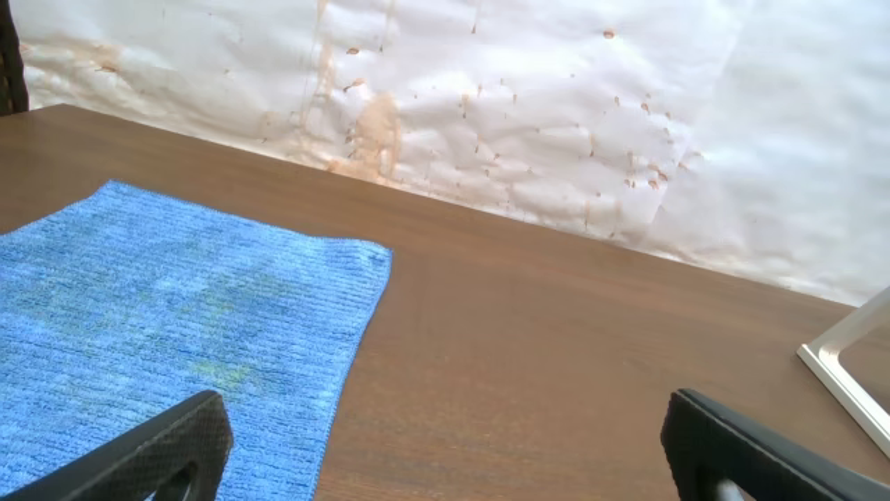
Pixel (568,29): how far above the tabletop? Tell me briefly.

Measured up from the tabletop, pixel (568,29) is at 240 mm.

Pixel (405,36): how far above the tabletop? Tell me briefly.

Pixel (405,36) is 187 mm above the tabletop.

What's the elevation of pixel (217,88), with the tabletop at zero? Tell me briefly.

Measured up from the tabletop, pixel (217,88) is at 69 mm.

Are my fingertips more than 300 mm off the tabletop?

no

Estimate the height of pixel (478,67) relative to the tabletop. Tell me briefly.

Relative to the tabletop, the height of pixel (478,67) is 174 mm.

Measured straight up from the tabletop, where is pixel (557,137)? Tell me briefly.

Relative to the tabletop, the height of pixel (557,137) is 120 mm.

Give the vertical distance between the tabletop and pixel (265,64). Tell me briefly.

Measured up from the tabletop, pixel (265,64) is at 115 mm.

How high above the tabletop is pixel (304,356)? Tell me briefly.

Measured up from the tabletop, pixel (304,356) is at 0 mm.

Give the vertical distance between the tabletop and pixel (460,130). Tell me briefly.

Pixel (460,130) is 96 mm above the tabletop.

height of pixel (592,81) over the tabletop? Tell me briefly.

Measured up from the tabletop, pixel (592,81) is at 193 mm.

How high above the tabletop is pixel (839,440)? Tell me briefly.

Relative to the tabletop, the height of pixel (839,440) is 0 mm.

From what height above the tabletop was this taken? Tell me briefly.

The lens's height over the tabletop is 245 mm.

